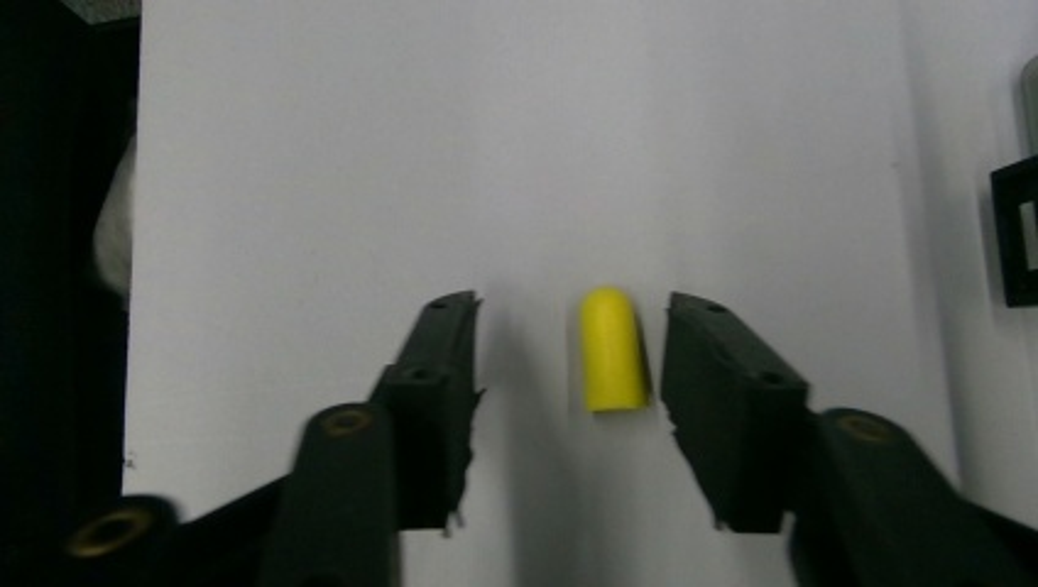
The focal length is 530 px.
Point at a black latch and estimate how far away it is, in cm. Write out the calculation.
Pixel: (1014, 231)
Endpoints: (1014, 165), (1014, 306)
Size in pixels = 306 - 165 = 141 px
Real size ≈ 2.6 cm
Distance = focal length * real size / size in pixels = 530 * 2.6 / 141 = 9.8 cm
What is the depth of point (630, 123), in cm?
11.9
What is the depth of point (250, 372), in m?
0.119
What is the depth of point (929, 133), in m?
0.113
